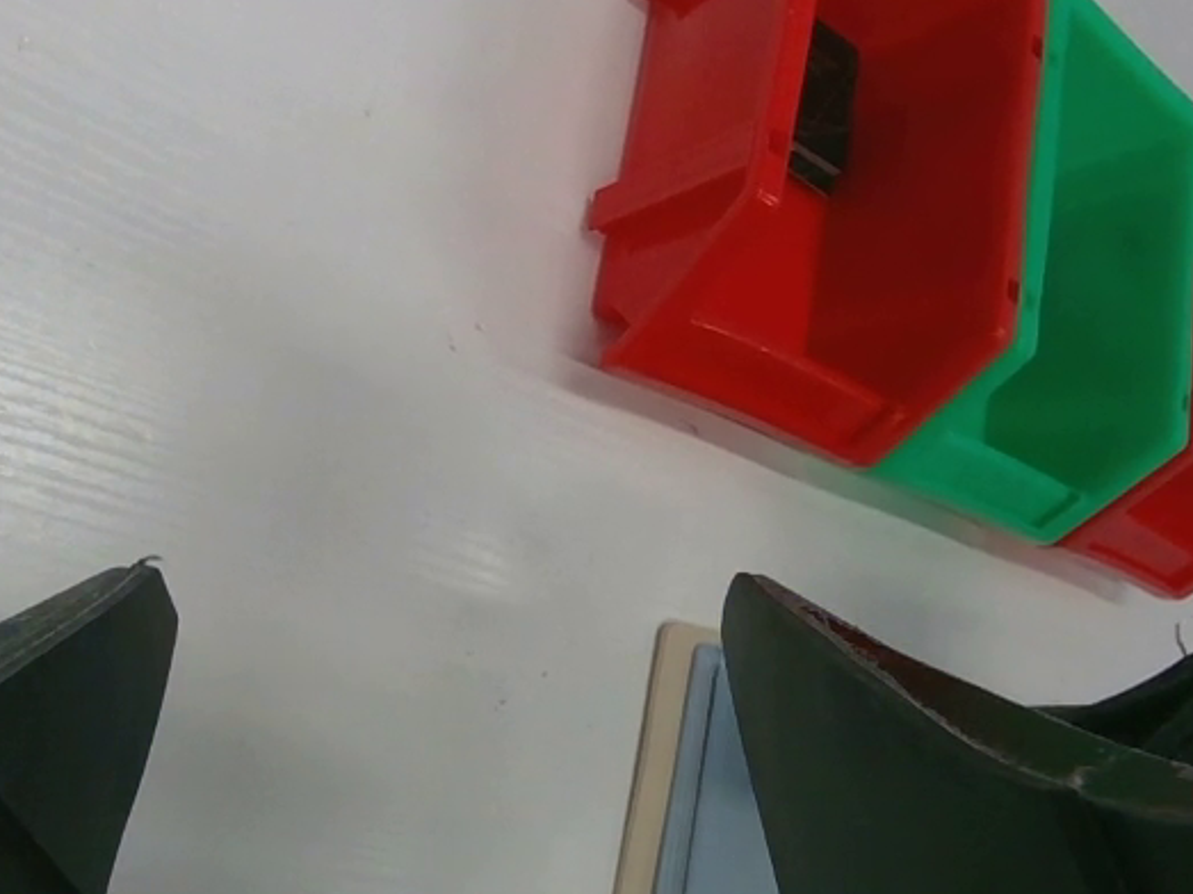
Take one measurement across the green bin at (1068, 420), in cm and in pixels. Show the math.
Actual size ≈ 18.1 cm
Edges: (1004, 528), (1168, 80)
Size in pixels = √((1168 - 1004)² + (528 - 80)²) = 477 px
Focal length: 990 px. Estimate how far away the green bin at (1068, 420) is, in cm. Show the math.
Distance from the camera = focal length × actual size / size in pixels = 990 × 18.1 / 477 = 37.6 cm
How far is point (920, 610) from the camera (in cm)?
40.5
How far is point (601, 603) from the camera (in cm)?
31.7
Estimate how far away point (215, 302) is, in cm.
25.5
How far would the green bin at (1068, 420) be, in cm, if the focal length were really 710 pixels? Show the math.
Distance from the camera = focal length × actual size / size in pixels = 710 × 18.1 / 477 = 26.9 cm
